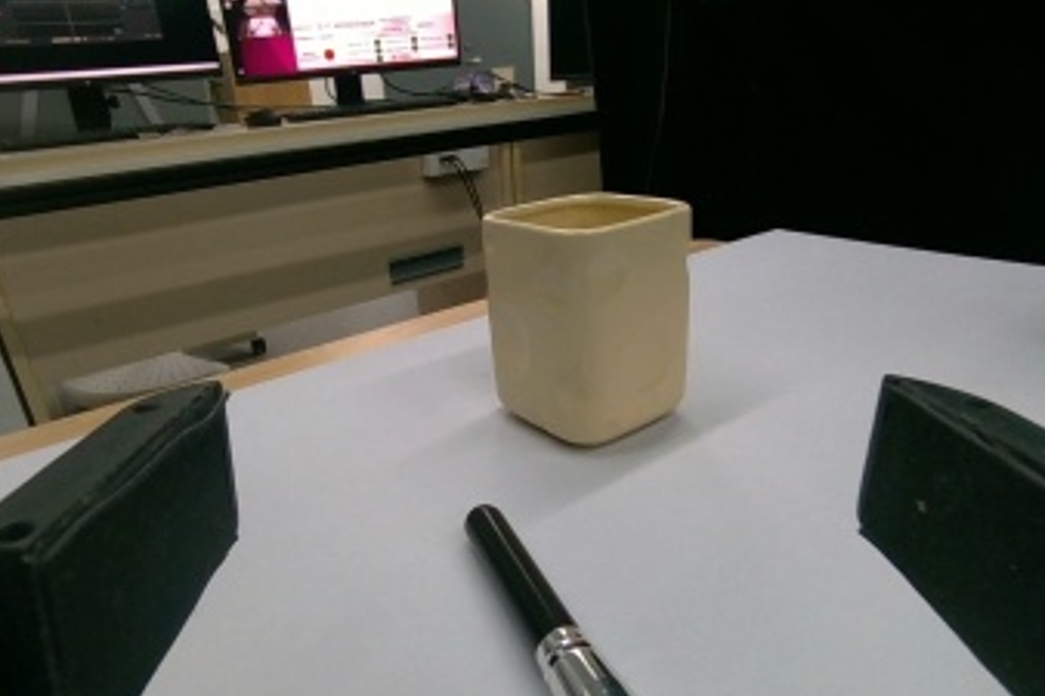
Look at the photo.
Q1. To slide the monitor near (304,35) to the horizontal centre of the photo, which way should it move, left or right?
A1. right

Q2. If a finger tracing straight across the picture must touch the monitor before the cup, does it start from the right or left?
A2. left

